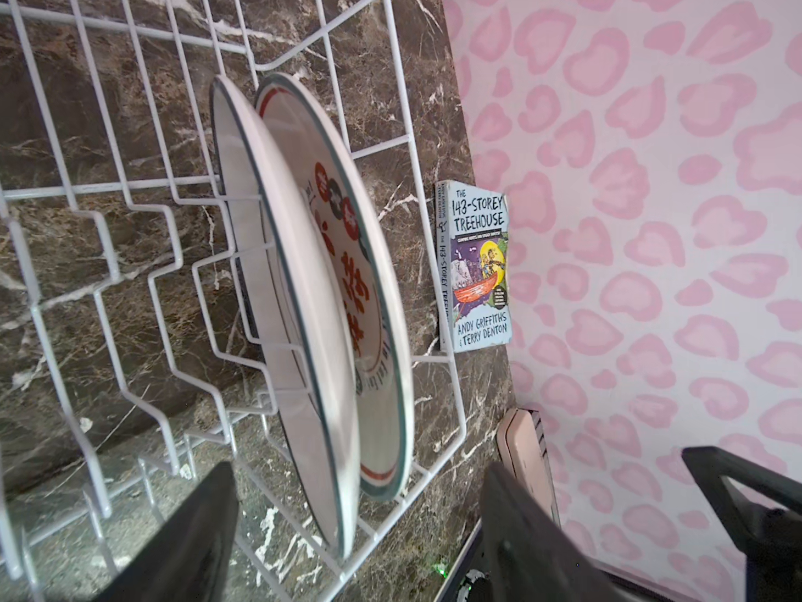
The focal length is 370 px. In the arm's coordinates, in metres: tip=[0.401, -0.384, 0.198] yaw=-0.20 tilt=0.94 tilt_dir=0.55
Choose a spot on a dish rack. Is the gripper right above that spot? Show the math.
Dish rack: at (16, 541)
Spot straight below the gripper: (330, 475)
Gap right in the picture: about -0.048 m
Gap up in the picture: about -0.062 m
Picture right, in the arm's axes = (cos(yaw), sin(yaw)) = (cos(-0.20), sin(-0.20)) = (0.980, -0.199)
Picture up, in the arm's axes = (-sin(yaw), cos(yaw)) = (0.199, 0.980)
Move = gap right * picture right + gap up * picture up = -0.048 * (0.980, -0.199) + (-0.062) * (0.199, 0.980) = (-0.059, -0.051) m
Target = tip + move = (0.401, -0.384) + (-0.059, -0.051) = (0.342, -0.435) m
Distance to move = sqrt((-0.059)^2 + (-0.051)^2) = 0.078 m
Lined up (within 0.02 m)? 0.078 >= 0.02, so no
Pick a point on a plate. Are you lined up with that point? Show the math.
Plate: at (383, 314)
Spot straight below the gripper: (330, 475)
Gap right in the picture: about 0.016 m
Gap up in the picture: about 0.040 m
Picture right, in the arm's axes = (cos(yaw), sin(yaw)) = (cos(-0.20), sin(-0.20)) = (0.980, -0.199)
Picture up, in the arm's axes = (-sin(yaw), cos(yaw)) = (0.199, 0.980)
Move = gap right * picture right + gap up * picture up = 0.016 * (0.980, -0.199) + 0.040 * (0.199, 0.980) = (0.024, 0.036) m
Target = tip + move = (0.401, -0.384) + (0.024, 0.036) = (0.425, -0.348) m
Distance to move = sqrt(0.024^2 + 0.036^2) = 0.043 m
Lined up (within 0.02 m)? 0.043 >= 0.02, so no
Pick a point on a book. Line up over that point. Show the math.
Book: at (471, 209)
Spot straight below the gripper: (330, 475)
Gap right in the picture: about 0.368 m
Gap up in the picture: about 0.171 m
Picture right, in the arm's axes = (cos(yaw), sin(yaw)) = (cos(-0.20), sin(-0.20)) = (0.980, -0.199)
Picture up, in the arm's axes = (-sin(yaw), cos(yaw)) = (0.199, 0.980)
Move = gap right * picture right + gap up * picture up = 0.368 * (0.980, -0.199) + 0.171 * (0.199, 0.980) = (0.395, 0.094) m
Target = tip + move = (0.401, -0.384) + (0.395, 0.094) = (0.796, -0.290) m
Distance to move = sqrt(0.395^2 + 0.094^2) = 0.406 m
Lined up before the move (within 0.02 m)? 0.406 >= 0.02, so no
